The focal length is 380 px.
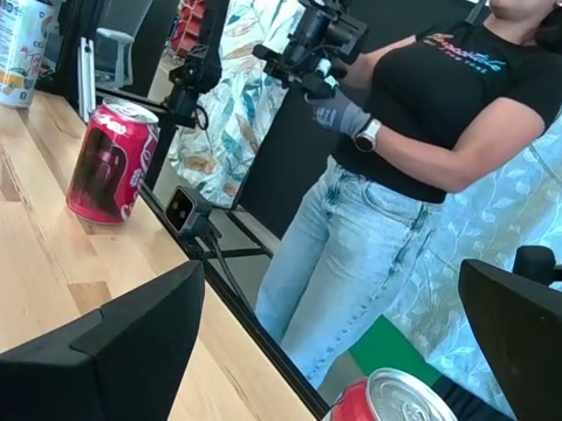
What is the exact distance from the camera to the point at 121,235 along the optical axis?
413mm

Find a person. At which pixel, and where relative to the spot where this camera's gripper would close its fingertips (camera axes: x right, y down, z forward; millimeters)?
(416, 139), offset (241, -154, 598)

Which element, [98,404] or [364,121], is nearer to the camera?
[98,404]

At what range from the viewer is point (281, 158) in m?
2.364

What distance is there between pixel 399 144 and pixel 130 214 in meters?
0.458

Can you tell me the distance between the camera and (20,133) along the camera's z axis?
0.510 m

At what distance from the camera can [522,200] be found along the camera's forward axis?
91.1 cm

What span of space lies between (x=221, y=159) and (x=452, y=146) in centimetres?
188.2

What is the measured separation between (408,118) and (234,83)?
1721 millimetres

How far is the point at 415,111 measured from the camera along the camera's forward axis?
699 mm

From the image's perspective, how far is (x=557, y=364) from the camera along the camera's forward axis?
6.9cm

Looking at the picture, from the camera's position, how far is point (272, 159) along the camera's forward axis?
2.398 metres

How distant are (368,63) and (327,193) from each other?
0.282 meters

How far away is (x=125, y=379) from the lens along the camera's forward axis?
6.8 cm

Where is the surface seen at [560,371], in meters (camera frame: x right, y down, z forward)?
(0.053, 0.031, 0.069)

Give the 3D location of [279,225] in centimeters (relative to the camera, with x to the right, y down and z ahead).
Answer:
(-0.8, 9.5, 245.1)

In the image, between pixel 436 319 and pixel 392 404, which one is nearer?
pixel 392 404

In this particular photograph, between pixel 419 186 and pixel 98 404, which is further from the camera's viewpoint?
pixel 419 186
